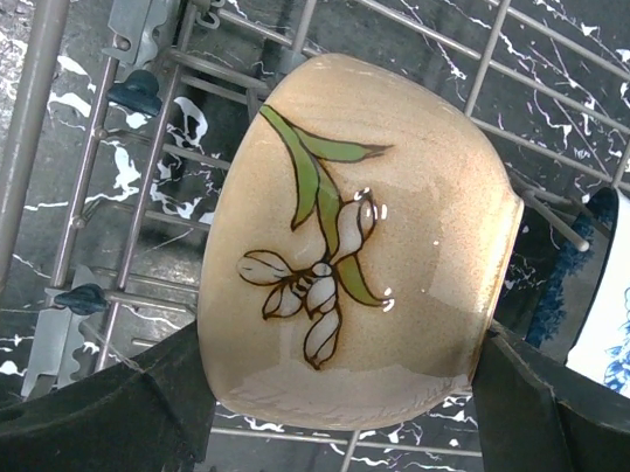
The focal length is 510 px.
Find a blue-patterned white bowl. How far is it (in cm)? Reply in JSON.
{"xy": [618, 319], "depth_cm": 19.4}
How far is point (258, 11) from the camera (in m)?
0.238
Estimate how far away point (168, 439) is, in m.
0.103
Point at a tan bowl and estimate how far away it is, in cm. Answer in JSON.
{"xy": [364, 229], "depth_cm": 11.2}
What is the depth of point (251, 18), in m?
0.238
